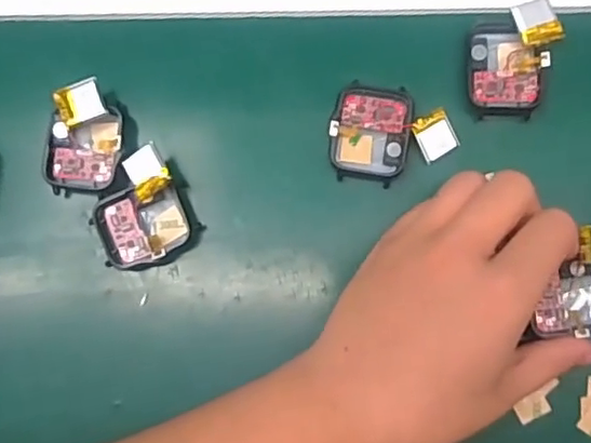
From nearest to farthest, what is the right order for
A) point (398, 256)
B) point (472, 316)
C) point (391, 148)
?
point (472, 316)
point (398, 256)
point (391, 148)

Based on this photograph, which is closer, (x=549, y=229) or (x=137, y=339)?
(x=549, y=229)

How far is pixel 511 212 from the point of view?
258mm

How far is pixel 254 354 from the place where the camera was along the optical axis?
30.9 cm

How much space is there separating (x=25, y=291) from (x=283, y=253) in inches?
5.11

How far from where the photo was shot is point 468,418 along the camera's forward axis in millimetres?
248

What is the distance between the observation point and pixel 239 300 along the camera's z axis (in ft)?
1.024

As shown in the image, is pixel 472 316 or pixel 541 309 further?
pixel 541 309

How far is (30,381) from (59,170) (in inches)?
4.16

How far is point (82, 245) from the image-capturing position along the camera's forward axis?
1.049 ft

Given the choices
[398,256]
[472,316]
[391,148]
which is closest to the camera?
[472,316]

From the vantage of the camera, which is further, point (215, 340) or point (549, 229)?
point (215, 340)

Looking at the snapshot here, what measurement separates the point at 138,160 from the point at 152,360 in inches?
3.83

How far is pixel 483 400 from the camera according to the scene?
24.8 cm

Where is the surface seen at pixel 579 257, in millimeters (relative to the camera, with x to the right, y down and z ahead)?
(132, 17, 287)

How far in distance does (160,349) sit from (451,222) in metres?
0.155

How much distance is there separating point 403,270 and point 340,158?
3.02 inches

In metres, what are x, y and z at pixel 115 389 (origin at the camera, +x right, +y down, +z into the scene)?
(-0.089, 0.083, 0.316)

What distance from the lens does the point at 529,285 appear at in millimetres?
242

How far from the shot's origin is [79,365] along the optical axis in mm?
316

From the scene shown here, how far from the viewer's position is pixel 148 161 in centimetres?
30.6

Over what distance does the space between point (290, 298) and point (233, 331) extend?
1.25 inches

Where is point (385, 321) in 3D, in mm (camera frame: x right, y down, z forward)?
(36, 40, 254)
